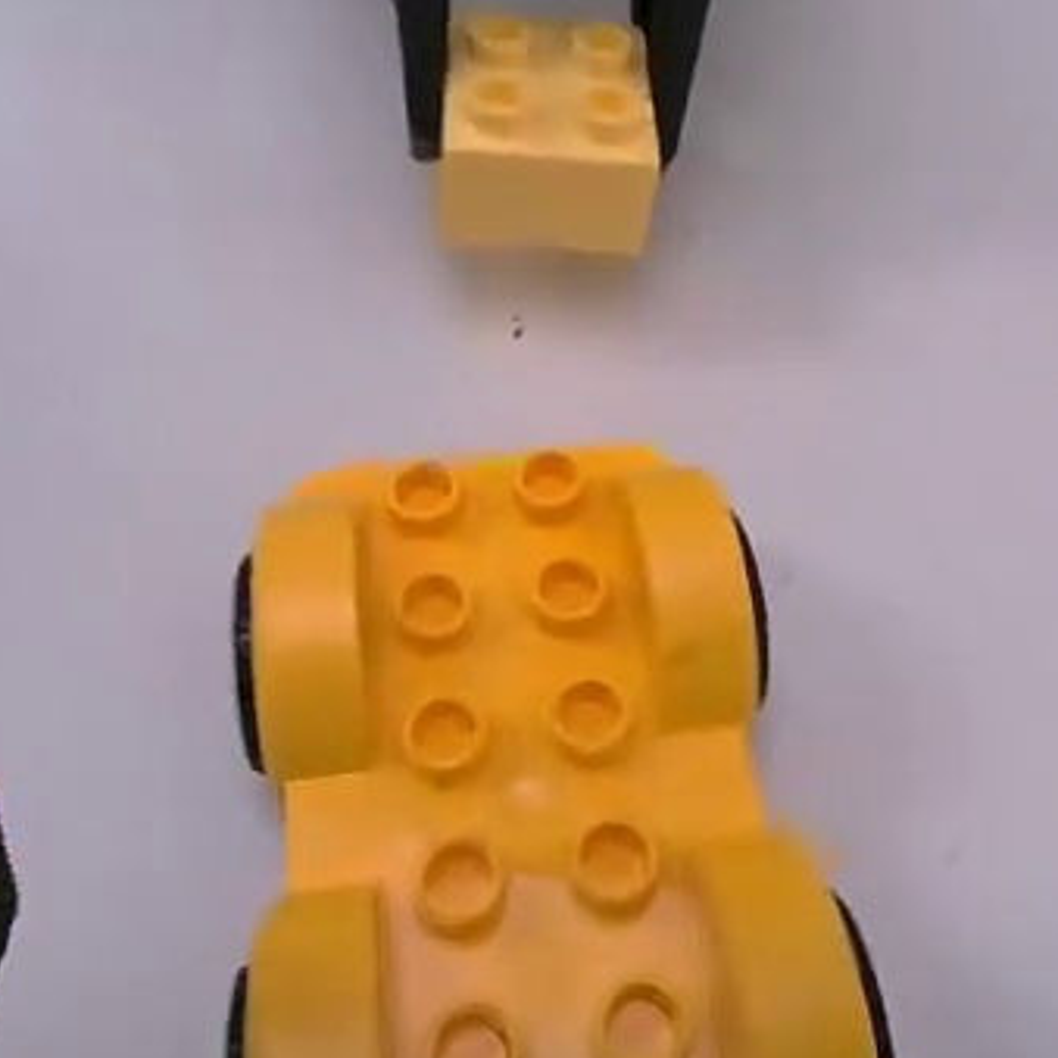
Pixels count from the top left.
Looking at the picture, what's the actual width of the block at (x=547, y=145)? 3.1 cm
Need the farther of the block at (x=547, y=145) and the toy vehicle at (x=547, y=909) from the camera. the block
